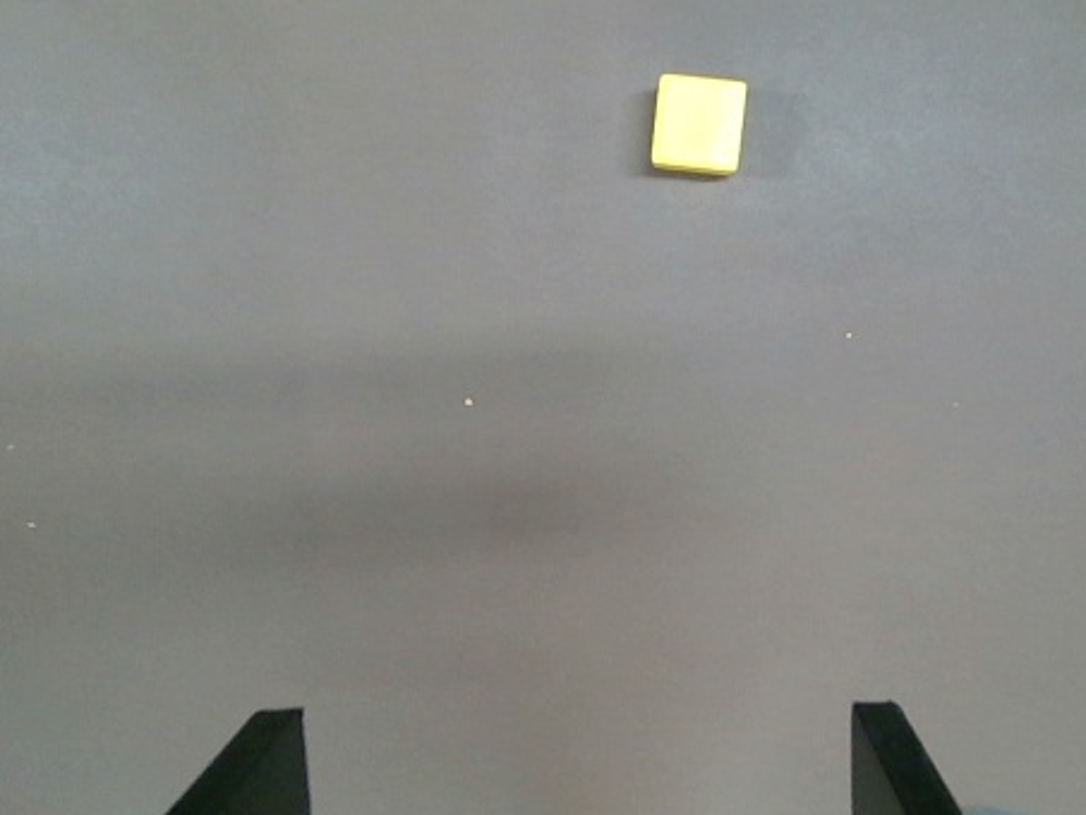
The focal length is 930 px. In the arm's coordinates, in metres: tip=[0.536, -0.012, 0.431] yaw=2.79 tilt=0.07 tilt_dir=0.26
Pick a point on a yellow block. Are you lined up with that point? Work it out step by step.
Yellow block: pixel (696, 140)
Going straight down, the gripper lands at: (656, 372)
Gap right in the image ≈ 0.026 m
Gap up in the image ≈ 0.139 m
Image right, in the arm's axes = (cos(yaw), sin(yaw)) = (cos(2.79), sin(2.79)) = (-0.939, 0.344)
Image up, in the arm's axes = (-sin(yaw), cos(yaw)) = (-0.344, -0.939)
Move = gap right × image right + gap up × image up = 0.026 × (-0.939, 0.344) + 0.139 × (-0.344, -0.939) = (-0.072, -0.122) m
New position = tip + move = (0.536, -0.012) + (-0.072, -0.122) = (0.464, -0.134) m
Distance to move = √((-0.072)² + (-0.122)²) = 0.142 m
Lined up (within 0.02 m)? 0.142 ≥ 0.02, so no
